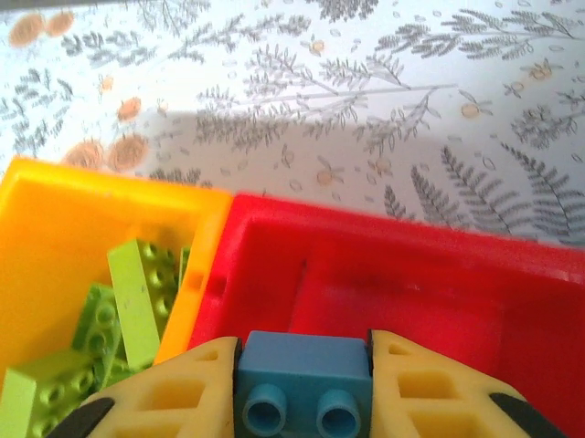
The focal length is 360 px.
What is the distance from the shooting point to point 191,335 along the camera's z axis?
0.119 m

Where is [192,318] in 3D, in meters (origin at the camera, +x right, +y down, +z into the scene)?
(-0.035, 0.034, 0.120)

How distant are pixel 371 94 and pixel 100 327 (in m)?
0.209

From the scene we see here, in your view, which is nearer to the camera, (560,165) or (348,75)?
(560,165)

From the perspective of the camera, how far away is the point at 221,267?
0.121 metres

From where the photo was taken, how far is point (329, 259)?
17.0 cm

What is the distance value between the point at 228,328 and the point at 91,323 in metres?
0.124

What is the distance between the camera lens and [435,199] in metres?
0.188

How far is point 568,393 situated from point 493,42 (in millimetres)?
189

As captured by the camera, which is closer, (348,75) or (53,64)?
(348,75)

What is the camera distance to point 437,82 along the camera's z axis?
0.681 feet

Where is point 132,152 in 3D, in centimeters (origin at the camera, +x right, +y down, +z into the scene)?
(-11.6, -4.7, 25.4)

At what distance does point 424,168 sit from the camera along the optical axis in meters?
0.195

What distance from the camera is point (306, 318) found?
18.4 cm

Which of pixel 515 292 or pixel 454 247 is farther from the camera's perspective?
pixel 515 292

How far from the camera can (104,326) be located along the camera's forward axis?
199 millimetres

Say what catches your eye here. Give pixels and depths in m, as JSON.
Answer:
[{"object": "blue brick", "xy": [304, 379], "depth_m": 0.074}, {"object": "yellow-orange bin", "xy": [55, 237], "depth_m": 0.179}, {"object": "red bin", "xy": [411, 301], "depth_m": 0.173}]

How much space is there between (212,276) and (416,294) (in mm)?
103
